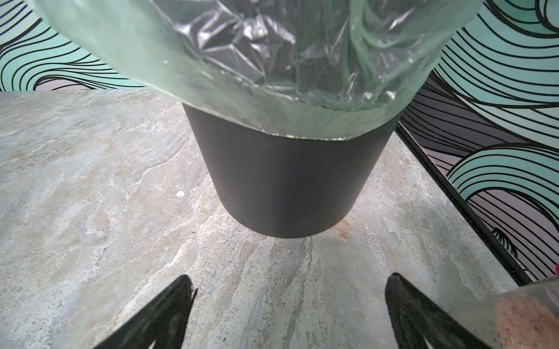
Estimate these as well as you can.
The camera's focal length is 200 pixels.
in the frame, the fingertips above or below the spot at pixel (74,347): above
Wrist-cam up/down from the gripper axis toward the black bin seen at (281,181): up
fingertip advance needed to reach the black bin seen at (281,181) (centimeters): 5.7
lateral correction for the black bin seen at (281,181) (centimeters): left by 0.3
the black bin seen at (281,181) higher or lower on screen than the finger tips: higher
